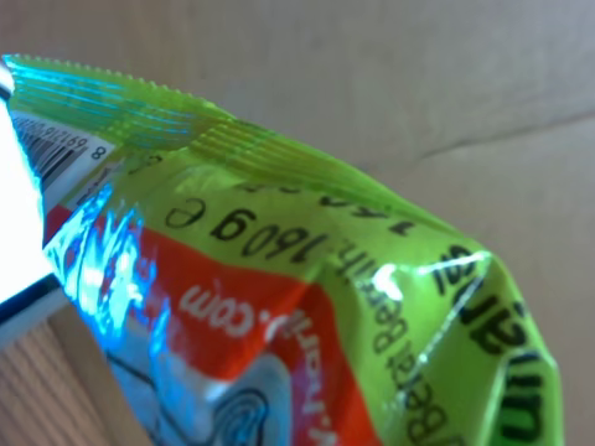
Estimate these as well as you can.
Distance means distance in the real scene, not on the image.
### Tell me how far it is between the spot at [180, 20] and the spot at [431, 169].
14.3 centimeters

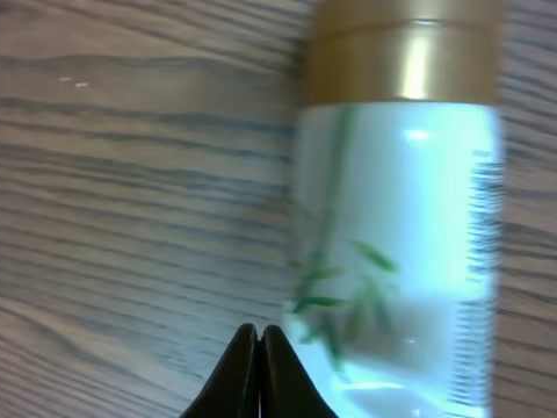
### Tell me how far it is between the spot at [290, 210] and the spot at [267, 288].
3.2 centimeters

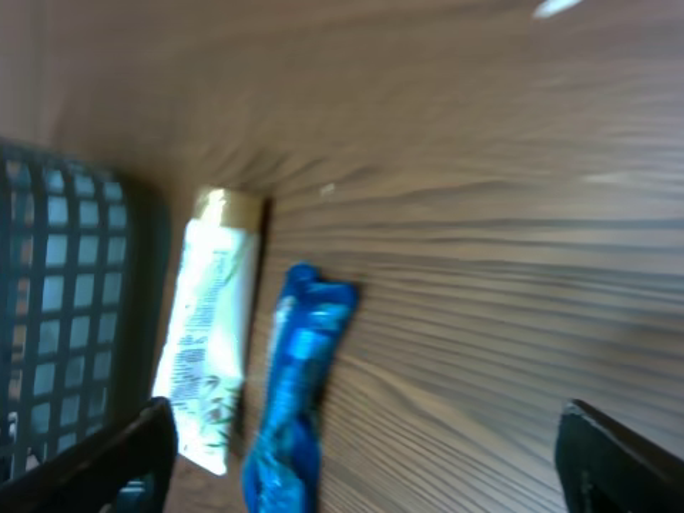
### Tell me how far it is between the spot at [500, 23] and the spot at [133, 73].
40.7 centimeters

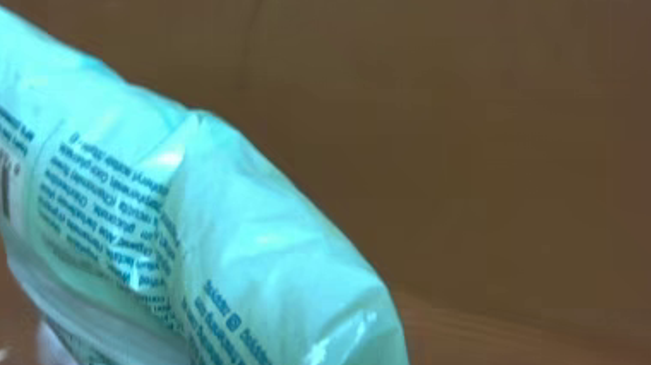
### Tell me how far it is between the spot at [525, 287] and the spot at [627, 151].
18.1 centimeters

